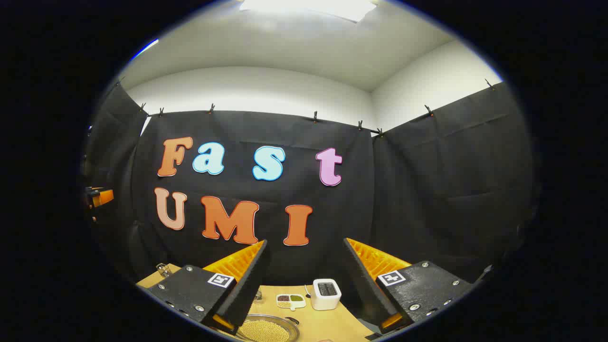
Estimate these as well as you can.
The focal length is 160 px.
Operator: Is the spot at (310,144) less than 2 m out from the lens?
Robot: Yes.
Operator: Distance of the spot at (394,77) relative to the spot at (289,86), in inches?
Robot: Best guess: 80.2 in.
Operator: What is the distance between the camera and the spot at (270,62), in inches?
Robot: I'd say 76.1 in.
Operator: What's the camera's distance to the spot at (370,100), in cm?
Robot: I'd estimate 274.1 cm.
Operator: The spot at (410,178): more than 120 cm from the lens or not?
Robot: No.
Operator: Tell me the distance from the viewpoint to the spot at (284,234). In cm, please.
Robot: Roughly 85.4 cm from the viewpoint.
